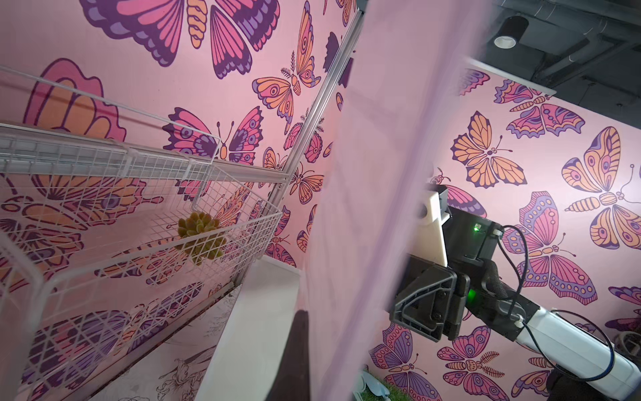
estimated depth of the spot at x=514, y=124 - 25 inches
distant one of the spot at x=306, y=98, the spot at x=84, y=171 - the spot at x=306, y=98
foreground pick, the spot at x=290, y=47 vs the spot at x=294, y=359 - the spot at x=294, y=359
the spot at x=531, y=248 z-depth - 24 inches
measured depth of the spot at x=564, y=261 - 24 inches
dist the spot at x=84, y=171 to the spot at x=294, y=359 - 10 inches
real distance the spot at x=564, y=261 to the spot at x=531, y=248 - 3 inches
true distance the spot at x=306, y=98 to the spot at x=514, y=124 - 23 inches
